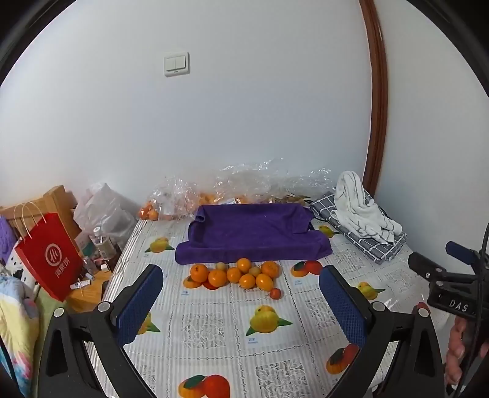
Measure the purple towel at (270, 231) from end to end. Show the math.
True span ≈ 34.1 cm
Opposite edges: (188, 235), (316, 230)
Span in pixels = √((316 − 188)² + (235 − 230)²) = 128 px
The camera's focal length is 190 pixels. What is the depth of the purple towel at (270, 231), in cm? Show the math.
Distance from the camera = focal length × true span / span in pixels = 190 × 34.1 / 128 = 50.6 cm
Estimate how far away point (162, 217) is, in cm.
57.5
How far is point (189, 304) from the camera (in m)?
0.335
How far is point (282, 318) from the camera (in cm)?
30.7
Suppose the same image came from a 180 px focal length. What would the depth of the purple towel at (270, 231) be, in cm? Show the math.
Distance from the camera = focal length × true span / span in pixels = 180 × 34.1 / 128 = 48.0 cm
